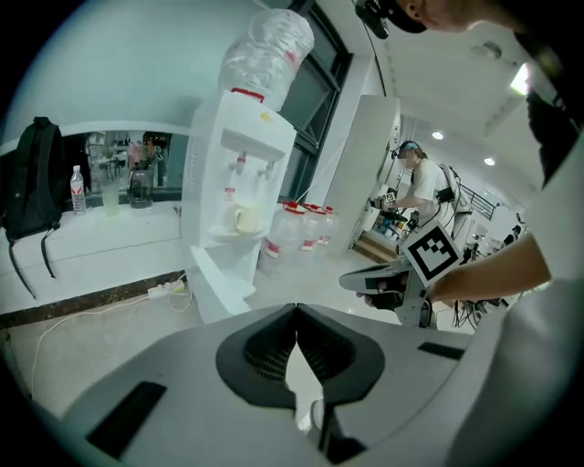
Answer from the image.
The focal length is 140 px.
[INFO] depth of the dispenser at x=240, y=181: 16.6 inches
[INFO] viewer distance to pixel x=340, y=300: 36.8 inches
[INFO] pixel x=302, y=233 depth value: 37.0 inches
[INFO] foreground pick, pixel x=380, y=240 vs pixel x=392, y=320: Pixel x=392, y=320
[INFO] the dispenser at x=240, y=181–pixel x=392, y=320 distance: 52.6 inches
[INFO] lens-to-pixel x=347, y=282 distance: 8.8 inches
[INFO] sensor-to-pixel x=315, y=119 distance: 53.0 inches
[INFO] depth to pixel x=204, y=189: 12.6 inches
